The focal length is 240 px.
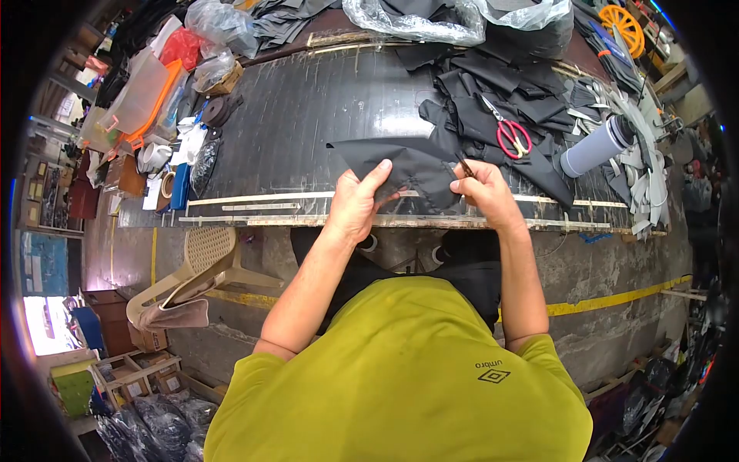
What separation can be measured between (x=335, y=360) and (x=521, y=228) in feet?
1.009

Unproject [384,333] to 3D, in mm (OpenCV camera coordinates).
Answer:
(12, 125, 289)

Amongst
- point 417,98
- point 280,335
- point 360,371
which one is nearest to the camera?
point 360,371

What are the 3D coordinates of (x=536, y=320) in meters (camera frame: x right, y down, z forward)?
(0.286, 0.148, 0.327)

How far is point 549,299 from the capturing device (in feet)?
3.682

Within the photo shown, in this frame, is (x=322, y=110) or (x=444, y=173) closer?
(x=444, y=173)

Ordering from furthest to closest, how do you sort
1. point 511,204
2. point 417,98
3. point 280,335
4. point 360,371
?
point 417,98
point 280,335
point 511,204
point 360,371

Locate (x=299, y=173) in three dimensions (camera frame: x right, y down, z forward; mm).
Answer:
(-184, -155, 542)

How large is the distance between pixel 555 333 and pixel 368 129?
154.2 cm

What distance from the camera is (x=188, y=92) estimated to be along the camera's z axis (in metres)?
0.559

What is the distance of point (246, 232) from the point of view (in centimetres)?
142.0

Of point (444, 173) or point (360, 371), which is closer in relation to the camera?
point (360, 371)

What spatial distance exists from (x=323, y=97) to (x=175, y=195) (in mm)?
561

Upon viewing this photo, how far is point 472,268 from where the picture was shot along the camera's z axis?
0.557 metres

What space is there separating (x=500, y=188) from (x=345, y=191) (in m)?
0.217

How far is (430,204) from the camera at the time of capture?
0.335 meters

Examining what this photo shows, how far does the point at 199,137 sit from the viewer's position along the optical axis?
59.8cm

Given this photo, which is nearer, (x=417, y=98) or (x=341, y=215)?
(x=341, y=215)

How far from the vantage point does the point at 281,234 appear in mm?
1401

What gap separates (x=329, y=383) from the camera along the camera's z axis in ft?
0.698

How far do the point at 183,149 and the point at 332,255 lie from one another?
0.757 m

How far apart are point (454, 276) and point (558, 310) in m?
1.113

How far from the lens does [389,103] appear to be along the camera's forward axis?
54.3 cm
